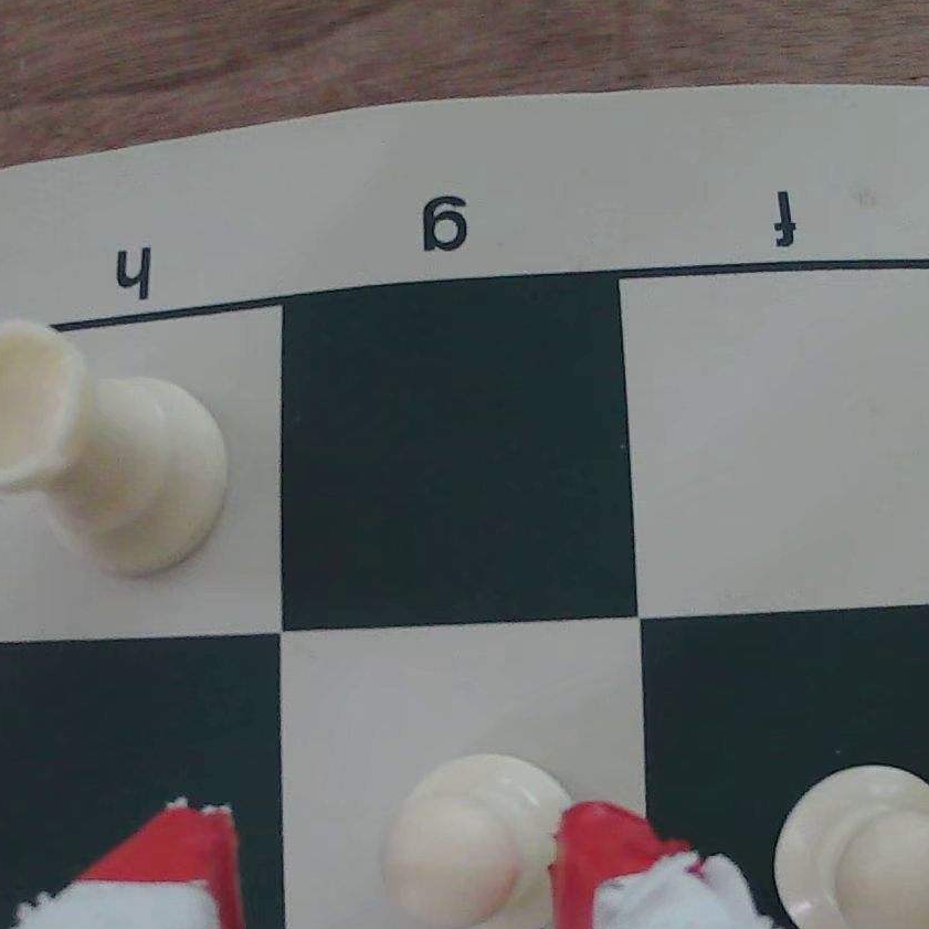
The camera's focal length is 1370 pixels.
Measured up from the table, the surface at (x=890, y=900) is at 3 cm.
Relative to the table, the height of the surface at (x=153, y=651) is 0 cm.
